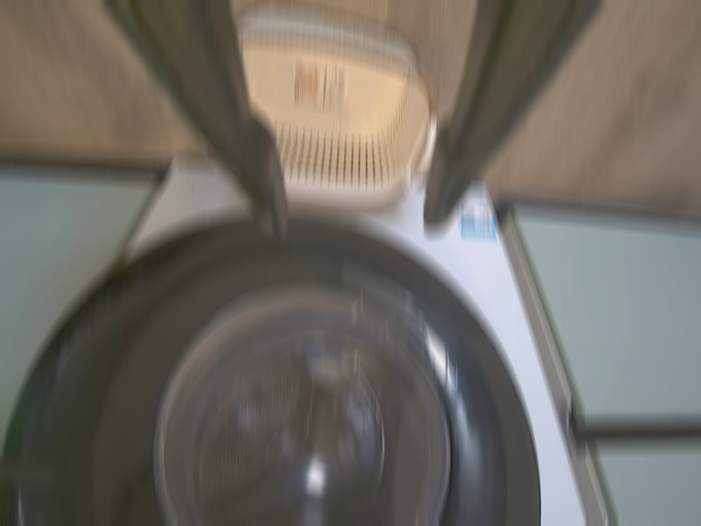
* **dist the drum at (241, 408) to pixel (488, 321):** 13.6 inches
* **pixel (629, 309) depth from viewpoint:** 21.6 inches
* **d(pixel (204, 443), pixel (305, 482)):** 4.5 inches
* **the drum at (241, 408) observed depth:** 16.0 inches
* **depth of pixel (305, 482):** 14.9 inches
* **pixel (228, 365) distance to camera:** 16.7 inches
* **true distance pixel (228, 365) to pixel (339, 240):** 8.4 inches
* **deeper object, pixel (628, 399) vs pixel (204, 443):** Pixel (628, 399)
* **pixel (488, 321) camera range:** 20.0 inches
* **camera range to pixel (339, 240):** 19.6 inches
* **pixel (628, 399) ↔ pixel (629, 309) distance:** 6.3 inches
